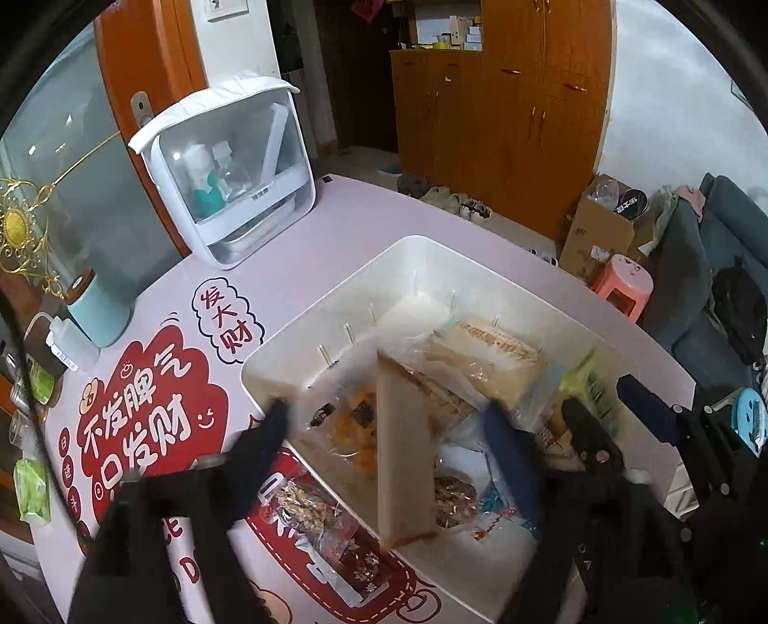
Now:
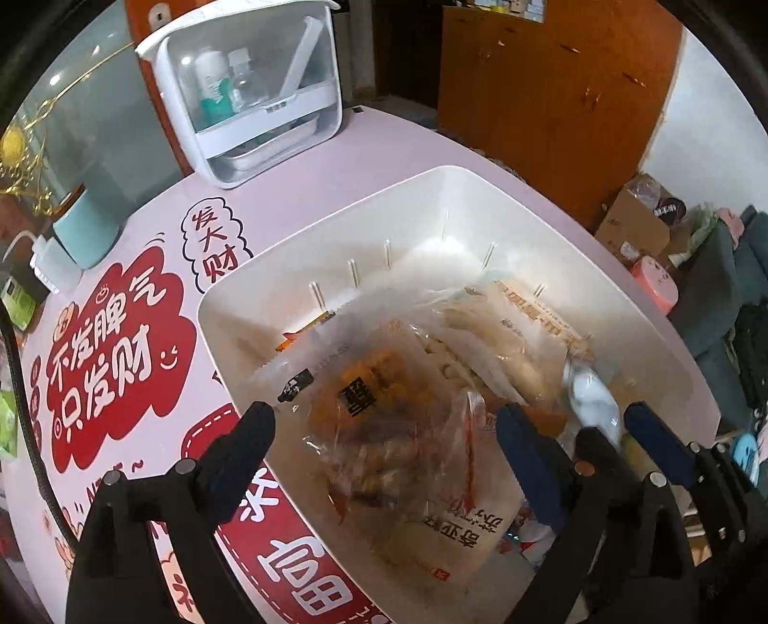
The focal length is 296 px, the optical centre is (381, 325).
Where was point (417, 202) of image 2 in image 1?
[389, 270]
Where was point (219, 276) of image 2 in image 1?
[237, 348]
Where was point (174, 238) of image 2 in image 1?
[187, 317]
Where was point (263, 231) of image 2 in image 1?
[270, 307]
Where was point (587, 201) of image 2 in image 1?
[551, 217]
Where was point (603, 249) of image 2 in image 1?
[555, 272]
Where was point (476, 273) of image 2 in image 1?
[444, 317]
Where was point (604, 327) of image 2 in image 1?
[551, 339]
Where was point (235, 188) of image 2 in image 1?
[234, 268]
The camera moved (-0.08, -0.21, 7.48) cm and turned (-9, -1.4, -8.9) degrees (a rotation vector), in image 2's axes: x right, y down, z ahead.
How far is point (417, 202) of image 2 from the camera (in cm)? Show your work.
In image 1: (389, 270)
Lens distortion: too large to triangulate
Depth ≈ 24.6 cm
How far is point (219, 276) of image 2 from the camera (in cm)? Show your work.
In image 1: (237, 348)
Lens distortion: too large to triangulate
Depth ≈ 29.7 cm
